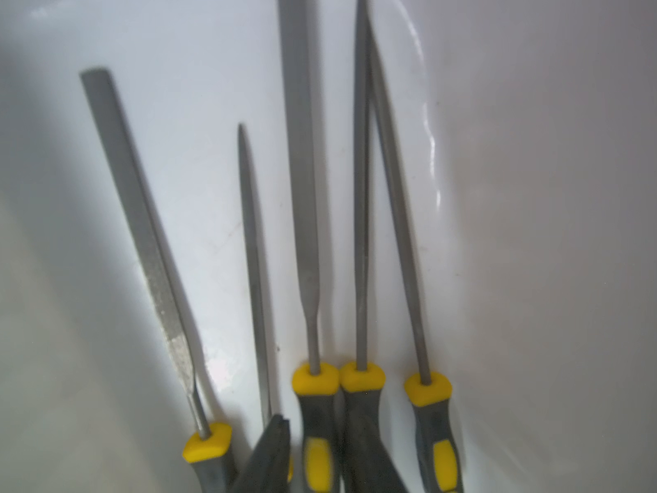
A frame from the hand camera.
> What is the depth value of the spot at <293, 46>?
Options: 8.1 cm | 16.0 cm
8.1 cm
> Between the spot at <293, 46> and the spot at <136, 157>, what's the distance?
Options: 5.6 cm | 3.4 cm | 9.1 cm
5.6 cm
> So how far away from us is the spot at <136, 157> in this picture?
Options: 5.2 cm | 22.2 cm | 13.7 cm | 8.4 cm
8.4 cm
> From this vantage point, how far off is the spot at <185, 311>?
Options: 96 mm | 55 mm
96 mm
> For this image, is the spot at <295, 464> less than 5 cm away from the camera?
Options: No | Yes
No
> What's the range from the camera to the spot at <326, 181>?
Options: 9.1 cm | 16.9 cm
9.1 cm
